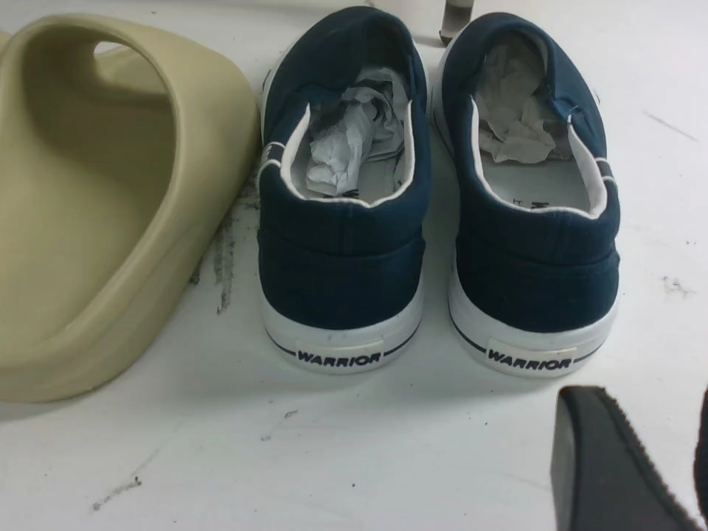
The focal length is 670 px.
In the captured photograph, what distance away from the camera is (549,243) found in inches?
9.01

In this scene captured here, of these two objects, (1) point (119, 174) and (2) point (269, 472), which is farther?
(1) point (119, 174)

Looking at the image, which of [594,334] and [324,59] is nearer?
[594,334]

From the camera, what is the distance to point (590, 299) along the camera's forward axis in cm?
24.4

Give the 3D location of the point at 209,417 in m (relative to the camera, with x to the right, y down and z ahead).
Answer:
(-0.054, 0.058, 0.254)

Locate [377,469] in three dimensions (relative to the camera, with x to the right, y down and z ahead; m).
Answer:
(0.008, 0.074, 0.241)

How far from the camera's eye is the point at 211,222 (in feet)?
1.027

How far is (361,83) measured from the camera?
1.073 ft

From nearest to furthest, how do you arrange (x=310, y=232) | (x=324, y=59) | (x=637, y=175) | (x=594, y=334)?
(x=310, y=232)
(x=594, y=334)
(x=324, y=59)
(x=637, y=175)

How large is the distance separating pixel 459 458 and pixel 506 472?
1.7 cm

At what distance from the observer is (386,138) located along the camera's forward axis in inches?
13.53

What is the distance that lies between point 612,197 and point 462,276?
0.065 m

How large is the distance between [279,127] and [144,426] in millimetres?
124

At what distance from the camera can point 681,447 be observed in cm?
25.1

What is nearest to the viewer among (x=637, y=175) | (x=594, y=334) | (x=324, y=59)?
(x=594, y=334)

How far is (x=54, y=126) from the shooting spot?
328 mm

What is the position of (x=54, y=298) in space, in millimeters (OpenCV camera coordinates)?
(-119, 13, 270)

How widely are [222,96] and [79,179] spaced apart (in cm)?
7.9

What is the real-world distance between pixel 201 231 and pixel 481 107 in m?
0.147

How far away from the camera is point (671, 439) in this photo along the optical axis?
0.253 m

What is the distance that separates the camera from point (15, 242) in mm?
285

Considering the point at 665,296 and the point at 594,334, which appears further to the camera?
the point at 665,296

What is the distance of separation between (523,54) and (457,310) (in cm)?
12.7
